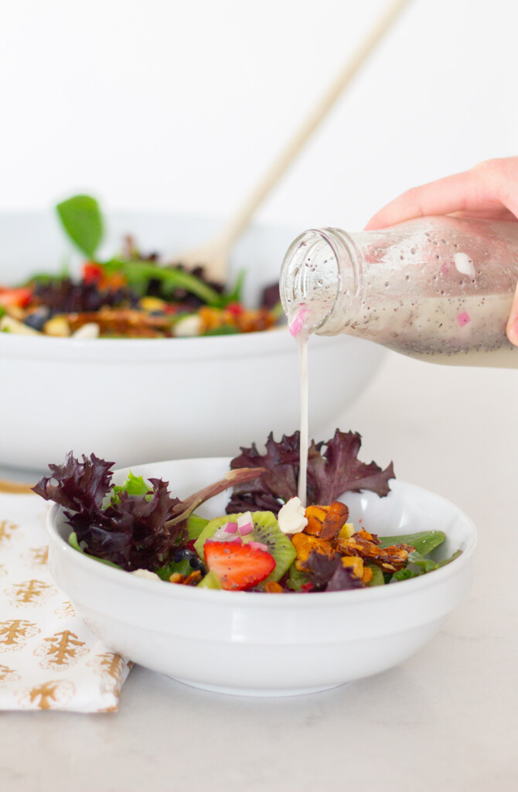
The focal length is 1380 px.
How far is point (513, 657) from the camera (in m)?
0.615
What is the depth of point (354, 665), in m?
0.538
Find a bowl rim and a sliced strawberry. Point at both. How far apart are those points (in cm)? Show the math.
Bowl rim: pixel (259, 596), depth ≈ 52.0 cm
Sliced strawberry: pixel (237, 564), depth ≈ 57.5 cm
Difference in the image plane ≈ 1.1 cm
Depth difference = 57.5 - 52.0 = 5.5 cm
Distance = √(difference in the image plane² + depth difference²) = √(1.1² + 5.5²) = 5.6 cm
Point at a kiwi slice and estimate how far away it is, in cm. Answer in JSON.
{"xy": [258, 534], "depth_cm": 61.3}
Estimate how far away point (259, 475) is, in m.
0.666
